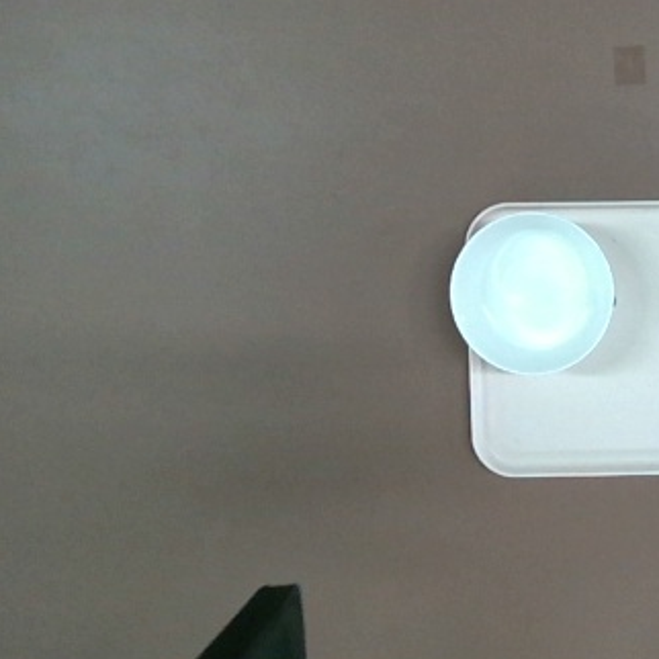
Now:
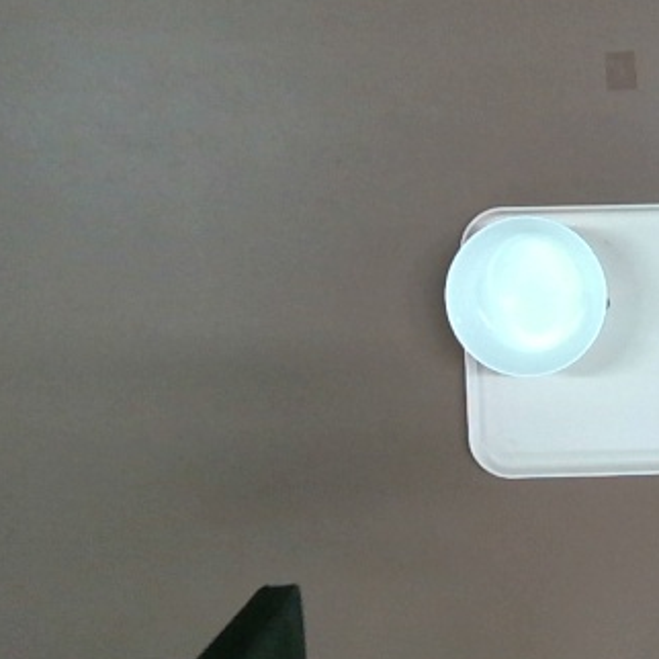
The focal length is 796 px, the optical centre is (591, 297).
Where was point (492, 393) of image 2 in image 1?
[496, 392]
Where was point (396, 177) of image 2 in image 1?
[400, 171]
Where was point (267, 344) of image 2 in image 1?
[268, 340]
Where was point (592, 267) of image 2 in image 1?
[599, 264]
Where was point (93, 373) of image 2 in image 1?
[91, 367]
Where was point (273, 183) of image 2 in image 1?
[275, 176]
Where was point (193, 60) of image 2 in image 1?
[195, 50]
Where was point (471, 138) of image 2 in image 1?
[477, 132]
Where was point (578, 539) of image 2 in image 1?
[581, 539]
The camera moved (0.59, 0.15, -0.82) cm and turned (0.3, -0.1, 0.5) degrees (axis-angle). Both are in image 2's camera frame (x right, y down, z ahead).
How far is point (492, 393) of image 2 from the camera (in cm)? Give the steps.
Match in image 1: (496, 392)
Lens distortion: small
Without the rotation = (496, 392) rotated by (-0.3, 0.1, -0.5) degrees = (498, 397)
Shift in x = 498 - 492 = 6 px, too small to triangulate
Estimated depth ~ 64.6 cm
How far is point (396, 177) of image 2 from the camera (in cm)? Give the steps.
Match in image 1: (400, 171)
Lens distortion: small
Without the rotation = (400, 171) rotated by (-0.3, 0.1, -0.5) degrees = (401, 177)
Shift in x = 401 - 396 = 5 px, too small to triangulate
Estimated depth ~ 62.9 cm
